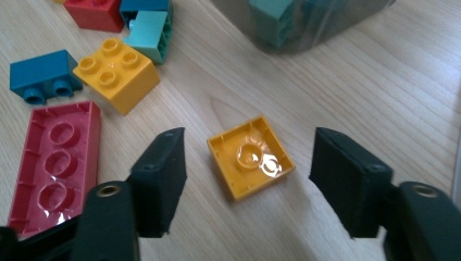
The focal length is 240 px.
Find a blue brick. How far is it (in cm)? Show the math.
Pixel: (44, 79)
Endpoints: (38, 57), (49, 97)
Apparent size = √((49 − 38)² + (97 − 57)²) = 41 px
Physical size ≈ 2.3 cm
Distance = focal length × physical size ÷ apparent size = 240 × 2.3 ÷ 41 = 13.5 cm
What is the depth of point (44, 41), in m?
0.163
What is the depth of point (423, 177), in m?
0.120
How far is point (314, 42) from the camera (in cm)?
14.5
